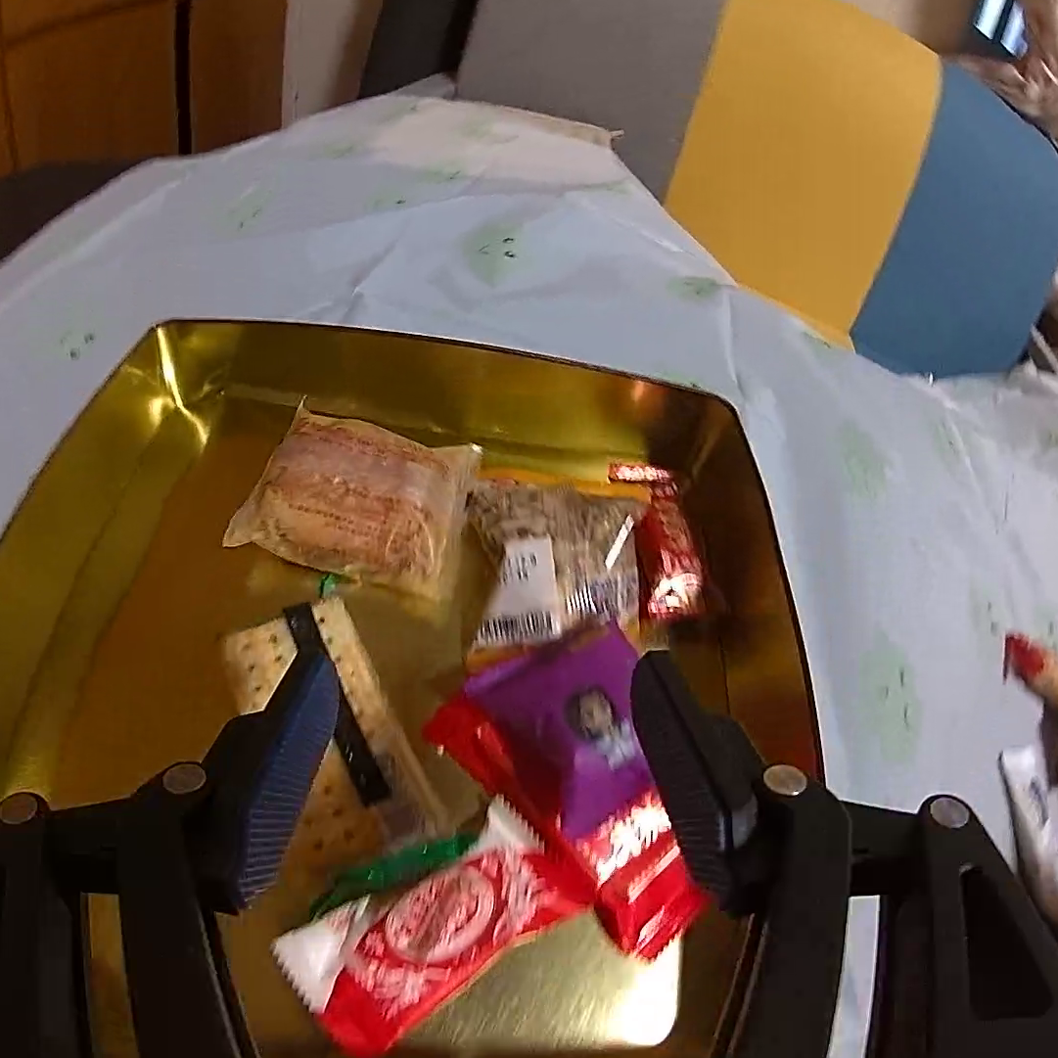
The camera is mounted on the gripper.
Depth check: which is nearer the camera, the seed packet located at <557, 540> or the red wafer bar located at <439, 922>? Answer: The red wafer bar
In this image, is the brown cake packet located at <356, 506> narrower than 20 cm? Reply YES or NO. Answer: YES
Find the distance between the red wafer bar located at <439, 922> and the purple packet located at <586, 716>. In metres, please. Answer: 0.077 m
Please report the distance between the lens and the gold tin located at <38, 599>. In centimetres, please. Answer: 18.5 cm
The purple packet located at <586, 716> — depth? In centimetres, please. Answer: 16.3 cm
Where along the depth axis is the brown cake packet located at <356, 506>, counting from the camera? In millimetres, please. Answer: 224 mm
